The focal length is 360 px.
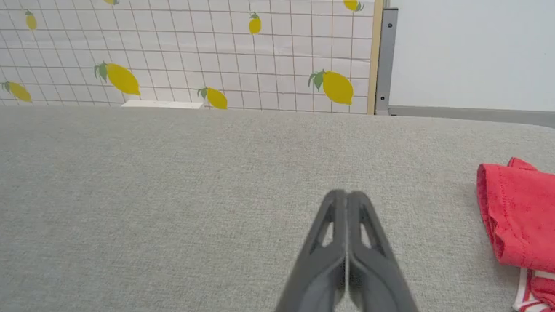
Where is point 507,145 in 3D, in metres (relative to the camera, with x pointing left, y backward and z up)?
(-0.267, -0.383, 0.013)

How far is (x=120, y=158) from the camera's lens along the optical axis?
0.387 metres

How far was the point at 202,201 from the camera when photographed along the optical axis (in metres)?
0.316

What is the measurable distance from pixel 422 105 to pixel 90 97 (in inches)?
39.15

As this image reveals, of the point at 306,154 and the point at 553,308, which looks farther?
the point at 306,154

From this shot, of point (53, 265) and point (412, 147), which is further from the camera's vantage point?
point (412, 147)

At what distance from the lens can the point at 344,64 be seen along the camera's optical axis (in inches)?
35.82

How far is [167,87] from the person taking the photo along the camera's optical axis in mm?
1047

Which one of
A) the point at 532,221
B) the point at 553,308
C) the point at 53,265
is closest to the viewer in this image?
the point at 553,308

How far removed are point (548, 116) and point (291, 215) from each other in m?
1.162

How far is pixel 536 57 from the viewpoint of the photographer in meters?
0.955

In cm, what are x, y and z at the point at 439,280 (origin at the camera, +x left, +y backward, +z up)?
(-11.1, -23.0, -8.6)

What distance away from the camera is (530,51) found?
0.948m

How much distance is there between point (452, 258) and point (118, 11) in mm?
977

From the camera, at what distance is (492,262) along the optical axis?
237 mm

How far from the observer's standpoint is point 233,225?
0.290m

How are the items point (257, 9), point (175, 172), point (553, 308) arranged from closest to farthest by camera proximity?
point (553, 308) < point (175, 172) < point (257, 9)

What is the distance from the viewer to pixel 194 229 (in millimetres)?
289

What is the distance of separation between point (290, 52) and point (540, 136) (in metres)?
0.641

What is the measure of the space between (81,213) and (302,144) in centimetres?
21.1

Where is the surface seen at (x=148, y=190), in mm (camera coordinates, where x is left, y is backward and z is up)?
(112, -336, -31)

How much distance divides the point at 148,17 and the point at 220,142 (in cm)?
68.2

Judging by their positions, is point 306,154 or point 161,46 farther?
point 161,46
